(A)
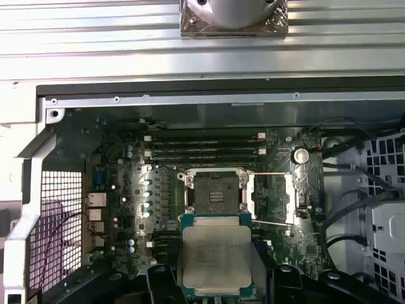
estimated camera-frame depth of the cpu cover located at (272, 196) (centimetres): 33
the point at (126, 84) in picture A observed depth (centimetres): 19
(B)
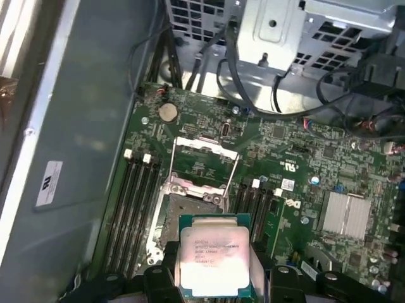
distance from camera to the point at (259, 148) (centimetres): 27
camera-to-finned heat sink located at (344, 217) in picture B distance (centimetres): 26
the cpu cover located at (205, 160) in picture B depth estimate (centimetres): 27
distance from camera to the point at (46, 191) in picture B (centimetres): 16
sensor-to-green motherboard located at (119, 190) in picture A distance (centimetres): 34
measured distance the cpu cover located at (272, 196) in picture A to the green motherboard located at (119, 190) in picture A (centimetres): 20
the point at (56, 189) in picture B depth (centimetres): 18
